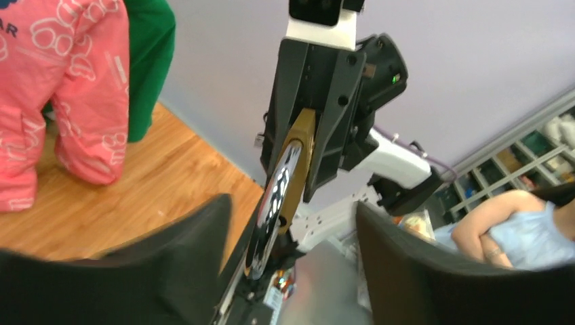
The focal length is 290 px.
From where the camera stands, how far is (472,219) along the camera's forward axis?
3.536ft

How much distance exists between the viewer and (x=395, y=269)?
0.085 meters

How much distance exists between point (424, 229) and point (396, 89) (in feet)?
2.252

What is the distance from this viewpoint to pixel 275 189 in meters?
0.122

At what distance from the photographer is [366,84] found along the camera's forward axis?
0.298m

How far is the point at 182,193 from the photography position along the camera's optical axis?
0.689 metres

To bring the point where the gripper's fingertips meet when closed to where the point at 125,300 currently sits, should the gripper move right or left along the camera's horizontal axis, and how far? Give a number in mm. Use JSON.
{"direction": "left", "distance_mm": 32}

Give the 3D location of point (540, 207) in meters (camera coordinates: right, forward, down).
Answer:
(0.892, 1.040, 0.151)

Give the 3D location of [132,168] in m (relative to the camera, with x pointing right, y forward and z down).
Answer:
(-0.351, 0.639, 0.007)

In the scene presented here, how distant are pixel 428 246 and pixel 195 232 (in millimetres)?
72

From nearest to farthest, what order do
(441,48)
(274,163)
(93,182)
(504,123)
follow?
(274,163) → (93,182) → (441,48) → (504,123)

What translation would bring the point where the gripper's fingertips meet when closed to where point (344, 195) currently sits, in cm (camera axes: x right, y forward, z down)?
(16.6, 77.7, 7.5)

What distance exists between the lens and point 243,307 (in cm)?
61.3

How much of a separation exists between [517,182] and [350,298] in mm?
4652

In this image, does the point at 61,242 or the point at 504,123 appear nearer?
the point at 61,242

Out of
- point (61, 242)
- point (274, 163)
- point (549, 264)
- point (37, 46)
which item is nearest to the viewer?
point (274, 163)

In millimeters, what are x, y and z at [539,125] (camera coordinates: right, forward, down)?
(601, 704, -98)

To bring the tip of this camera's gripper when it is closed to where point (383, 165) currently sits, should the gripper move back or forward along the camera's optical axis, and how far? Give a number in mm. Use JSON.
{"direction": "forward", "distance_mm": 294}

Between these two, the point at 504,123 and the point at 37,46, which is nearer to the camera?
the point at 37,46

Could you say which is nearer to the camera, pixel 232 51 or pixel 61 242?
pixel 61 242

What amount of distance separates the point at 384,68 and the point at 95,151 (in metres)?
0.438

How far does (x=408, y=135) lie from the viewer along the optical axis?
787 mm

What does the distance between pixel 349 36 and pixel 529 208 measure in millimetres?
1172

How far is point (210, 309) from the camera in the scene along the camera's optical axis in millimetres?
113

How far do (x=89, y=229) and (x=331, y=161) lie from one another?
48.6 centimetres

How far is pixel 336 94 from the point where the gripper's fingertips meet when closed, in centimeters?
10.2

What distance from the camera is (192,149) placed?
801 mm
